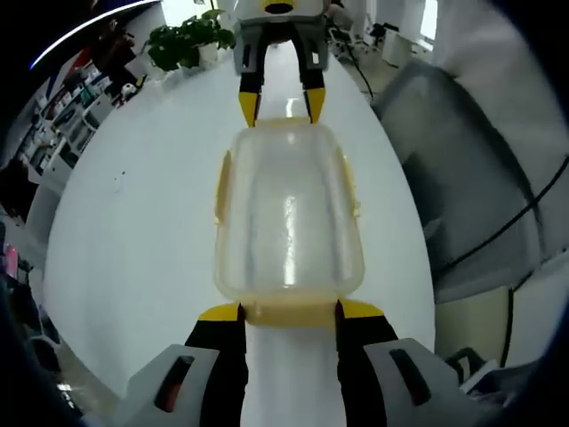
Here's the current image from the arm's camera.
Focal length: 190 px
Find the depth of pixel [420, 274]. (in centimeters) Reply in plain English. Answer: 20.7 centimetres.
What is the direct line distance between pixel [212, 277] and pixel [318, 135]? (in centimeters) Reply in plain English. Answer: Around 20.9 centimetres, point to point.
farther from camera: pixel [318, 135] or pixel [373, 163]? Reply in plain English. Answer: Pixel [373, 163], I'd say.
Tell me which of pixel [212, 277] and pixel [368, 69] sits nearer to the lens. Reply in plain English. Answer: Looks like pixel [212, 277].
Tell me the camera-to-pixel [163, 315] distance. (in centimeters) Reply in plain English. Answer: Approximately 19.4 centimetres.
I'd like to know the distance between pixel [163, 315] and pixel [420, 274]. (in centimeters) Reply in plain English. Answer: approx 36.7 centimetres
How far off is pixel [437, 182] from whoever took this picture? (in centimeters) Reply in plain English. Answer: Estimated at 23.7 centimetres.
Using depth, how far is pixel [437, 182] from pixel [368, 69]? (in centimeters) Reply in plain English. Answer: Approximately 320.7 centimetres.
